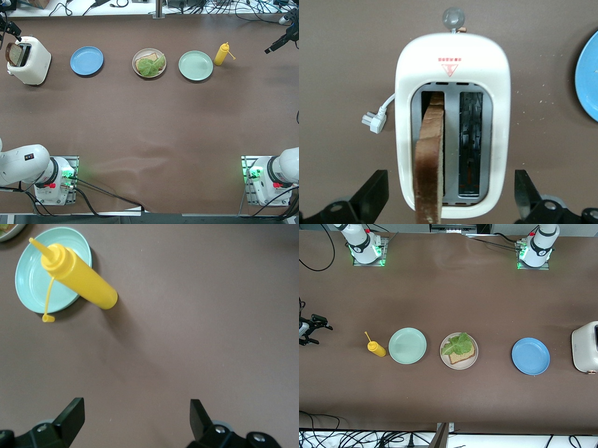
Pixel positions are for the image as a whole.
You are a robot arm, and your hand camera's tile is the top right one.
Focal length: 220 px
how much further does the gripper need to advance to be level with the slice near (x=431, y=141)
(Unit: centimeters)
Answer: about 1.8 cm
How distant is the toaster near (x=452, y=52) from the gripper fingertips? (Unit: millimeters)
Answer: about 116 mm
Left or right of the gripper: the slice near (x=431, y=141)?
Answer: left
